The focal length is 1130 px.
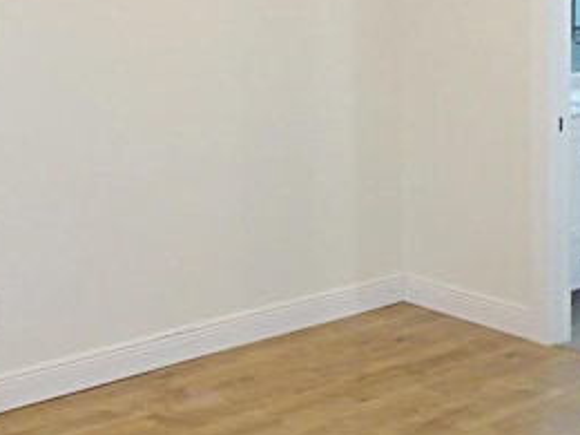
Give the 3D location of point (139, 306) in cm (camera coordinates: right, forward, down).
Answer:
(-56, 423, 33)

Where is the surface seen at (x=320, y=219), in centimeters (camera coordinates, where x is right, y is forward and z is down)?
(12, 478, 1)

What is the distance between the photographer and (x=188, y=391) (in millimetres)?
4094

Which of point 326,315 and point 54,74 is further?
point 326,315

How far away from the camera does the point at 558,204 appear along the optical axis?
4539 mm

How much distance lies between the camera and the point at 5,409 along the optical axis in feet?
12.8

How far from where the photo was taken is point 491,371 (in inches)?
170

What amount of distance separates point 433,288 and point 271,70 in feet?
4.16

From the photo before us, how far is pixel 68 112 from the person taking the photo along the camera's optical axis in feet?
12.8

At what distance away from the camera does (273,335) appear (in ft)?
15.3

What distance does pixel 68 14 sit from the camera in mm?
3835

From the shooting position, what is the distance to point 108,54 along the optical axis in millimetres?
3964

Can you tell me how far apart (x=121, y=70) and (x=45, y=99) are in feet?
1.06

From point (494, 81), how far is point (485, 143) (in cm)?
26

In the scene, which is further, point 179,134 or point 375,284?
point 375,284

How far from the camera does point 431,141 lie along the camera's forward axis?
4.93m

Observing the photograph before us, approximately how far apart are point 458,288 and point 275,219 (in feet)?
2.94

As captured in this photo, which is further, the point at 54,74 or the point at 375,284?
the point at 375,284

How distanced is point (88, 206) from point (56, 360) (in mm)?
558

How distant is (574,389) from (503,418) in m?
0.40

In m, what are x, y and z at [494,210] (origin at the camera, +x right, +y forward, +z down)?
(0.84, 4.73, -0.03)
